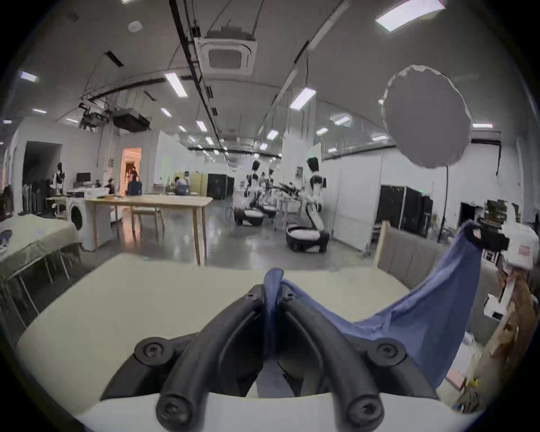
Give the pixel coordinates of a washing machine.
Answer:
(78, 215)

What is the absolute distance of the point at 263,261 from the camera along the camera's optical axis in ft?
6.903

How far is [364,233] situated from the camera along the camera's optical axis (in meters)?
2.539

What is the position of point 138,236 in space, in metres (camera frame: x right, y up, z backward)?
(-2.330, -0.362, -2.190)

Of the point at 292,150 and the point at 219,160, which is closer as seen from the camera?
the point at 292,150

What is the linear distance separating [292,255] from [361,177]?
6.181 ft

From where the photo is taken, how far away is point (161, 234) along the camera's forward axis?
2546 millimetres

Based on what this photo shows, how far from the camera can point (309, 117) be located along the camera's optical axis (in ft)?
17.630

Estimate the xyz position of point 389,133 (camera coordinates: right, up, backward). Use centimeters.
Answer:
(106.8, 74.1, -104.0)

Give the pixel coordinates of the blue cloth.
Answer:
(273, 295)

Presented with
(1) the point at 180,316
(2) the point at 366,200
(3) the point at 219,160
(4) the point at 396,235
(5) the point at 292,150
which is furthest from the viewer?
(3) the point at 219,160

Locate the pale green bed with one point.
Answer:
[123, 306]

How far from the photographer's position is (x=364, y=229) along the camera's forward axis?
2539 mm

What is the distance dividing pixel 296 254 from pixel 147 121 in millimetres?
7238

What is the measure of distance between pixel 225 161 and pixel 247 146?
1.627m

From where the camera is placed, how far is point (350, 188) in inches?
112.44

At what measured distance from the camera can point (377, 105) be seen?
4579mm

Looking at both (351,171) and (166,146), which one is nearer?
(351,171)

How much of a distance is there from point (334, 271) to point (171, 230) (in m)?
3.050

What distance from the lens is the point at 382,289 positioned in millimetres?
768
